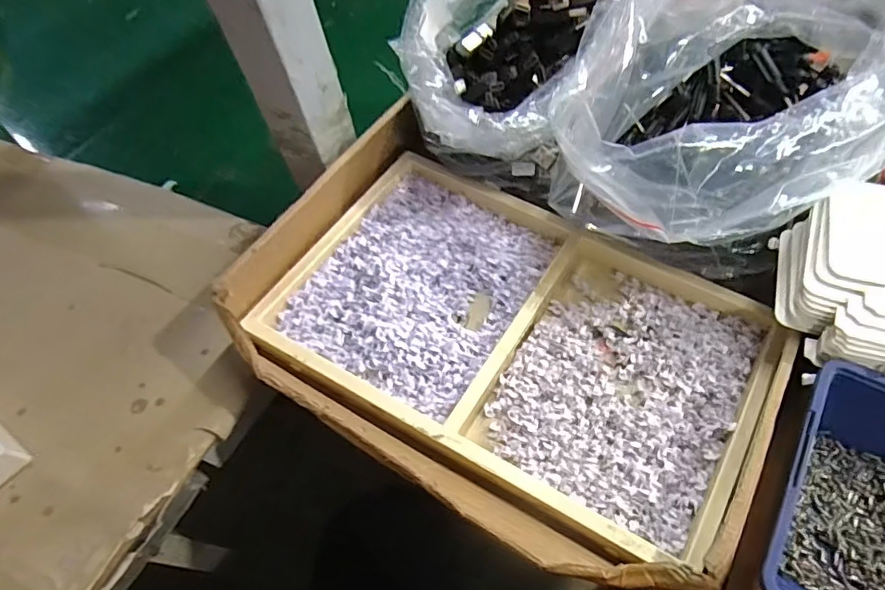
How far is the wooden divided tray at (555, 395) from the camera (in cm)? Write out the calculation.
Edges: (248, 310), (743, 525)
Real size ≈ 36.8 cm
Size in the image = √((743 − 248)² + (525 − 310)²) = 540 px
Focal length ≈ 510 px
Depth = focal length × real size / size in the image = 510 × 36.8 / 540 = 34.8 cm
